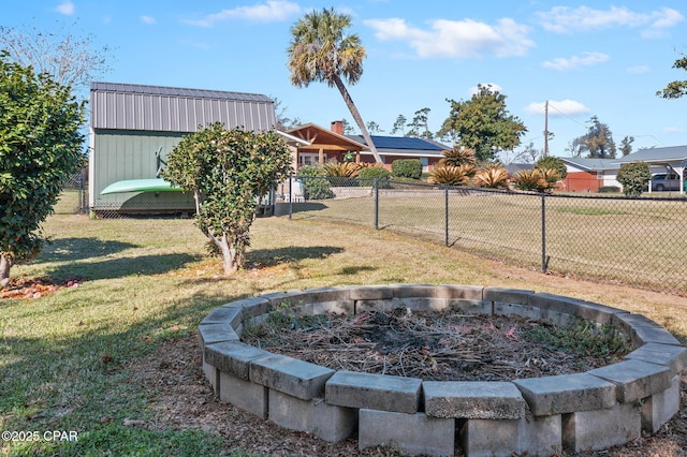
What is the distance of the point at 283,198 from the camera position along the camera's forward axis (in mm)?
17625

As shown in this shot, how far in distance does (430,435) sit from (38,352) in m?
3.04

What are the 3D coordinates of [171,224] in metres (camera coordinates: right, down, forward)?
(-4.49, -0.10, 13.42)

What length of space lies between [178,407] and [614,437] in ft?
7.58

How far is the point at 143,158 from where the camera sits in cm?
1553

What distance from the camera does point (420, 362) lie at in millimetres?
3230

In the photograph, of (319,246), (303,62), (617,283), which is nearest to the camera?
(617,283)

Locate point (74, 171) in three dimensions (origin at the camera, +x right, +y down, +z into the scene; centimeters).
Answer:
(-320, -68, 612)

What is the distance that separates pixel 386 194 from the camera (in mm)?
20094

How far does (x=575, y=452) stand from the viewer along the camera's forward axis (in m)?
2.46

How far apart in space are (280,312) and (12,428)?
2.02 meters

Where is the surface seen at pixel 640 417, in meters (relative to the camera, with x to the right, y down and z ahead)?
(1.50, 0.96, 2.61)

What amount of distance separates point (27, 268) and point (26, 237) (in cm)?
180

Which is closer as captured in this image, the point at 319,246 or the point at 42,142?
the point at 42,142

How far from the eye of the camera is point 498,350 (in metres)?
3.50

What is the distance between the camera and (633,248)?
9.33 metres

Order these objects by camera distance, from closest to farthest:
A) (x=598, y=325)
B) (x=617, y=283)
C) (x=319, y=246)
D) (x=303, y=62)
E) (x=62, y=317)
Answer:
(x=598, y=325), (x=62, y=317), (x=617, y=283), (x=319, y=246), (x=303, y=62)

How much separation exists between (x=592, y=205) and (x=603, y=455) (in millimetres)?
17655

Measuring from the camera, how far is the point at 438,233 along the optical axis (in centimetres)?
1089

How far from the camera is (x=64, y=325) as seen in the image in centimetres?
458

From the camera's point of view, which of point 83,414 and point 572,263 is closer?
point 83,414

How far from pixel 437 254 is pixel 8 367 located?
6745 millimetres

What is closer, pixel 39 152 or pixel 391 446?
pixel 391 446
